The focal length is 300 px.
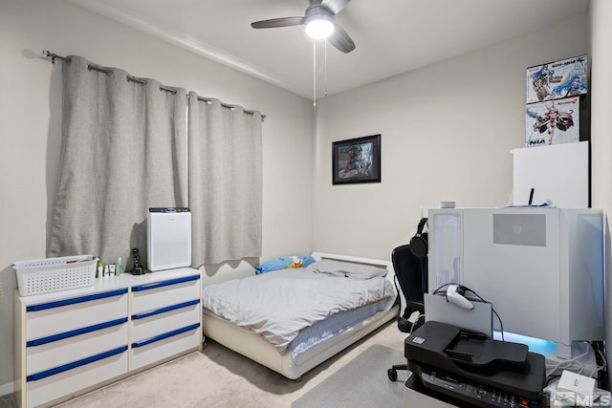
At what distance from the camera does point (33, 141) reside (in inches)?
88.2

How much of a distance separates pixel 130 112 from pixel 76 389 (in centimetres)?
214

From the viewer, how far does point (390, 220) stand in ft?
12.3

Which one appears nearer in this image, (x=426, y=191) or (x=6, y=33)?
(x=6, y=33)

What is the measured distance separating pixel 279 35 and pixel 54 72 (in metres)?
1.86

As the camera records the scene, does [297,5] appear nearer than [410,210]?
Yes

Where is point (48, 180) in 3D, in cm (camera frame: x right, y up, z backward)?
(-195, 18, -230)

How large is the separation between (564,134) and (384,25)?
1.70m

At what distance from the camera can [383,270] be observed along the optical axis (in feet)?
11.7

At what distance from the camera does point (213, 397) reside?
6.80ft

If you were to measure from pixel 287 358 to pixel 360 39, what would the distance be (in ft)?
9.40

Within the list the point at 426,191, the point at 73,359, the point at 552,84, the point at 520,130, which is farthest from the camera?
the point at 426,191

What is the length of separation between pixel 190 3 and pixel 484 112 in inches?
113

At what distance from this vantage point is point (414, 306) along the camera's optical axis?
2295mm

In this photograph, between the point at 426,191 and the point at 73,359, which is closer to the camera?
the point at 73,359

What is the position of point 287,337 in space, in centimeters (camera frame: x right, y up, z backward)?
(-13, -93, -211)

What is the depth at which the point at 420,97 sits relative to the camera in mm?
3516

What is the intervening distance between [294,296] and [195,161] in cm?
164

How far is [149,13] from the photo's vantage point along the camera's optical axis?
8.40ft

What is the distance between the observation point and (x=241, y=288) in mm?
2977

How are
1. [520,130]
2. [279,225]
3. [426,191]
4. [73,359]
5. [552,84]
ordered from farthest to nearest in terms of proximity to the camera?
[279,225] → [426,191] → [520,130] → [552,84] → [73,359]

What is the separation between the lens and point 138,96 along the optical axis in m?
2.74

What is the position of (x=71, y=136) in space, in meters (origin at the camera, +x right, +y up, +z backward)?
(-1.80, 0.52, -2.33)
